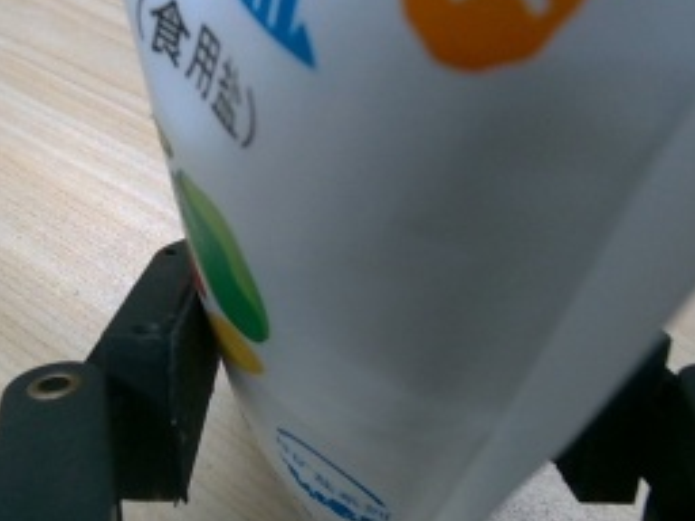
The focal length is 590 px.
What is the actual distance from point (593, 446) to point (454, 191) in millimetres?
51

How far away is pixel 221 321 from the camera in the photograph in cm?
7.3

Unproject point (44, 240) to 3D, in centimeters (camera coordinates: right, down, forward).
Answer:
(-7.9, -0.5, 14.7)

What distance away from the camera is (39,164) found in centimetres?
16.3

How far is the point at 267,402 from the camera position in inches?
2.98

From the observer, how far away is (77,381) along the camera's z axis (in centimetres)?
6.6

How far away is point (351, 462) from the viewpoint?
73mm

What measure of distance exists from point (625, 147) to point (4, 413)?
0.063m

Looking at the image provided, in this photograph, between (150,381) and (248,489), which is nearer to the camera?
(150,381)

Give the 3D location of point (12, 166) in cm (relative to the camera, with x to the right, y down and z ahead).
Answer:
(-9.6, -2.7, 16.2)

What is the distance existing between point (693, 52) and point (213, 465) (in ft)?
0.353

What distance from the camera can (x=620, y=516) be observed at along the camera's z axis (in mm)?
121

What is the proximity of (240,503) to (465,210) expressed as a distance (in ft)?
0.293

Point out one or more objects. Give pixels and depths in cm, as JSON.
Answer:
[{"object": "salt bag", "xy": [490, 191], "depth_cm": 4.6}]

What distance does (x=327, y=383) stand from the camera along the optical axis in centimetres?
6.6

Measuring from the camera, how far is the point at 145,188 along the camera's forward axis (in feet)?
0.529

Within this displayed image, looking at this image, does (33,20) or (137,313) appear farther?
(33,20)

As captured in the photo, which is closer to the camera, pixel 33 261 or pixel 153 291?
pixel 153 291
